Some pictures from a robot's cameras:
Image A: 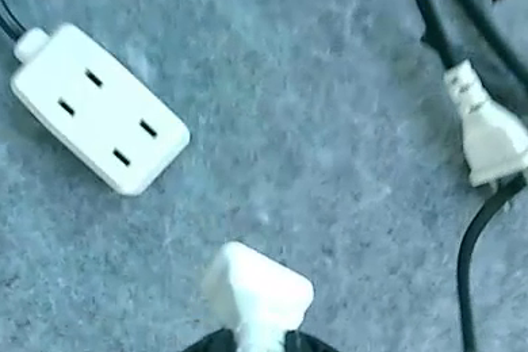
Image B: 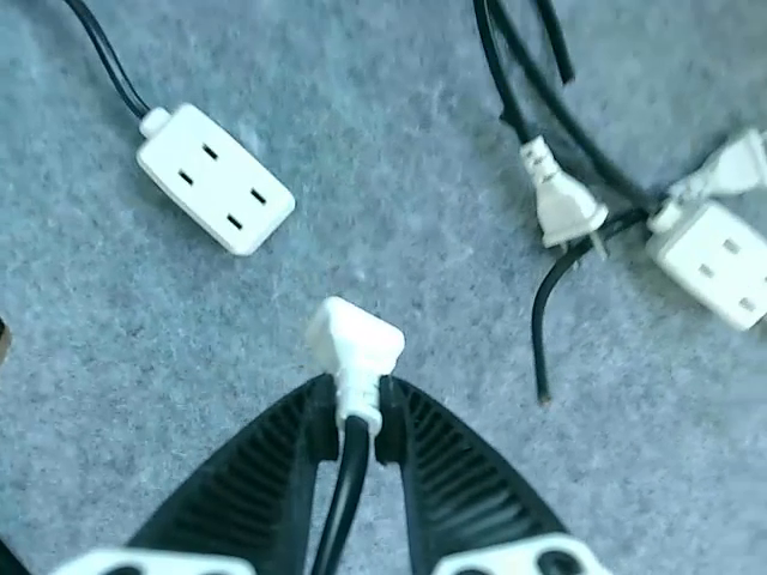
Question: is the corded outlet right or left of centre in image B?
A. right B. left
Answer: B

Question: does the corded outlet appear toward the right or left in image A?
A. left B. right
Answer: A

